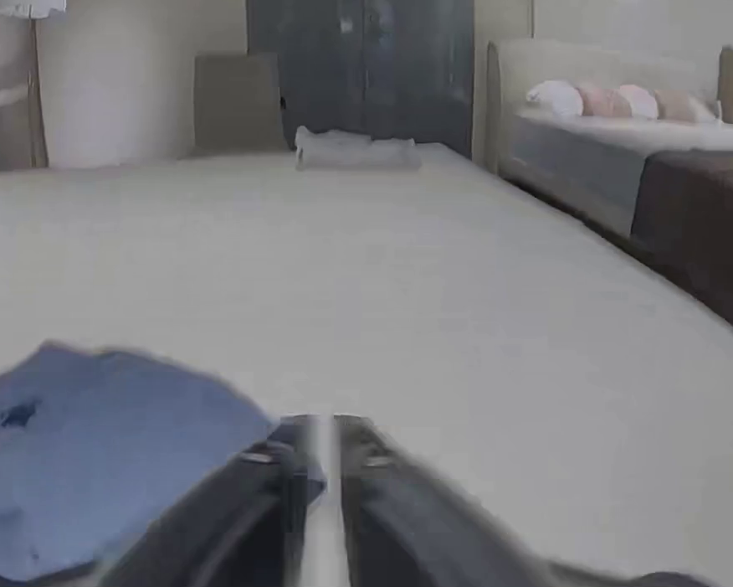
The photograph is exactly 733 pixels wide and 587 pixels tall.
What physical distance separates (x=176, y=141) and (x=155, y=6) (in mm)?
851

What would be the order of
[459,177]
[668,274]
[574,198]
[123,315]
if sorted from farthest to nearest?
[574,198]
[668,274]
[459,177]
[123,315]

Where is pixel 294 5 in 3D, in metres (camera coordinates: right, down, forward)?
(-0.416, -1.688, 2.432)

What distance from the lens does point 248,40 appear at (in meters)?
2.48

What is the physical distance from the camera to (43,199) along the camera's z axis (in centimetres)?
89.7

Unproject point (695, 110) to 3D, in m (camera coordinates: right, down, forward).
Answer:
(2.279, -1.135, 2.587)

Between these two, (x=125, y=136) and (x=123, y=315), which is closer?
(x=123, y=315)

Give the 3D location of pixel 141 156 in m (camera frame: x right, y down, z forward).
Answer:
(-1.387, -0.815, 2.625)

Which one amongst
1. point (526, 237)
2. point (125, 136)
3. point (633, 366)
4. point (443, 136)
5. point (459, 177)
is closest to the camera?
point (633, 366)

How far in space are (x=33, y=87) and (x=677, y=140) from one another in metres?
3.53

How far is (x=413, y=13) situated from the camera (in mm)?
2578

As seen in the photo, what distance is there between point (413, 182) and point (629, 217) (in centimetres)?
118.9

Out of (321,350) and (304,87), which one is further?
(304,87)

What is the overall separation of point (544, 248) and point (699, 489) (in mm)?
459

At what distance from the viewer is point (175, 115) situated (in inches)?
101.10

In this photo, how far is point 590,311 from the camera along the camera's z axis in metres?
0.52

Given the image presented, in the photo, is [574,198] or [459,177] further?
[574,198]

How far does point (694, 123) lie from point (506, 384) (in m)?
3.19

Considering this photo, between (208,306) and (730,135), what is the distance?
9.752 ft

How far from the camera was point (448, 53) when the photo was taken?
107.54 inches

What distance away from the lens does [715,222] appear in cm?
127.3

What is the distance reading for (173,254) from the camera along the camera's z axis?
2.128 ft

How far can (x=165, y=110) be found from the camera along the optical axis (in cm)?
254.4
